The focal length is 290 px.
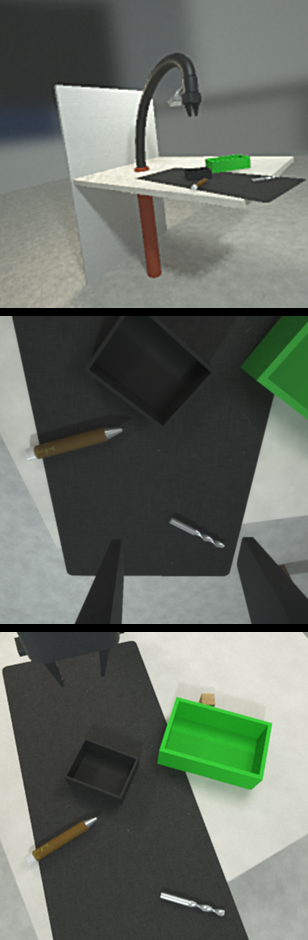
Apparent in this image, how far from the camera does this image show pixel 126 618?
68.85 inches

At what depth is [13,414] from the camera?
1.134ft

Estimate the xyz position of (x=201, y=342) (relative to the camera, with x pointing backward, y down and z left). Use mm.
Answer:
(-309, -137, -51)

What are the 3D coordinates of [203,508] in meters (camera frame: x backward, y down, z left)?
(-0.435, 0.058, -0.074)

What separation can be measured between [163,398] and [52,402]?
0.13 meters

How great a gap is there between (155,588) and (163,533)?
49.65 inches

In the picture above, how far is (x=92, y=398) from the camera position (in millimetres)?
337

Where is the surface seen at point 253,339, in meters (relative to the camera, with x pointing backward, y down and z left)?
(-0.310, -0.139, -0.106)

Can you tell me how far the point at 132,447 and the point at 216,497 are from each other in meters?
0.15

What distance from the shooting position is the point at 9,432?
0.36 metres

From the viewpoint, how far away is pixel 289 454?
1.282ft

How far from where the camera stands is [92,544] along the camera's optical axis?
0.47m

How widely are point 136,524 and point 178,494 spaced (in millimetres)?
85

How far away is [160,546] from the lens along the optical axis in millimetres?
477

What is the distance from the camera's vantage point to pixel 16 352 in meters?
0.31

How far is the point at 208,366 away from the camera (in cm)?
28.6

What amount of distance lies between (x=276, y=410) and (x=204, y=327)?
0.444 ft
